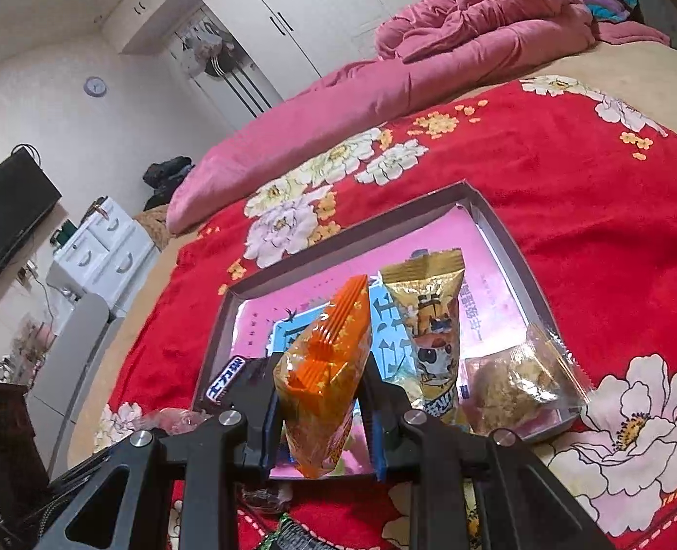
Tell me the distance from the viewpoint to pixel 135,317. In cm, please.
60.8

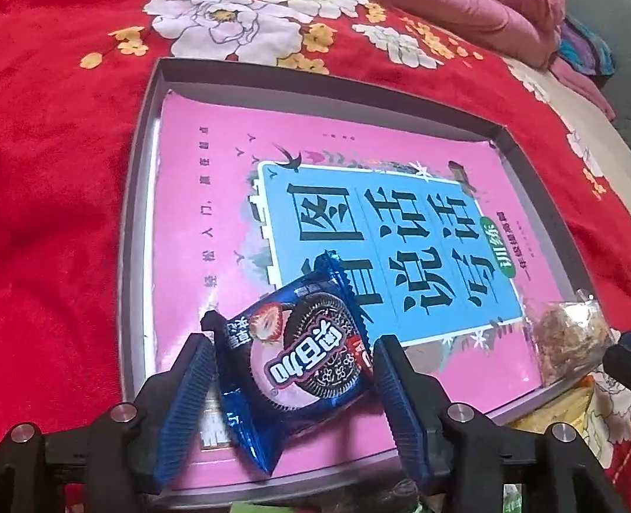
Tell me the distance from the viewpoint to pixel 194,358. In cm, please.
10.0

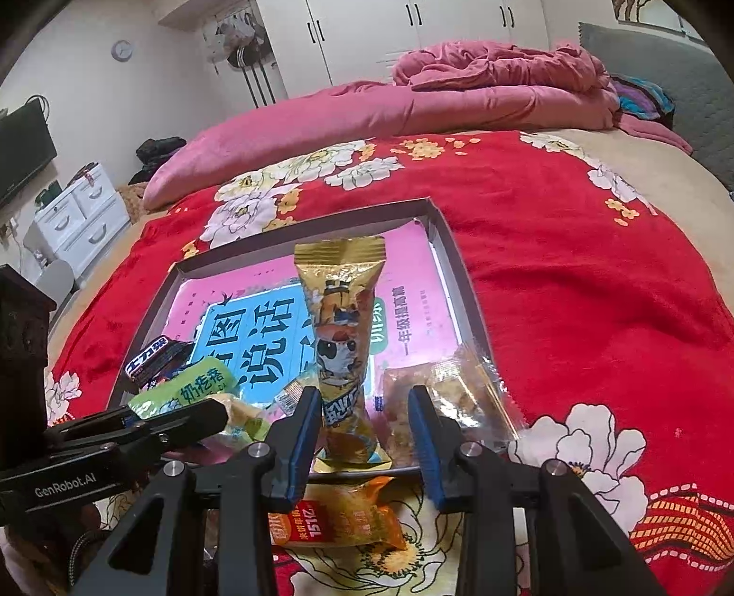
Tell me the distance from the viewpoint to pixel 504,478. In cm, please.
6.0

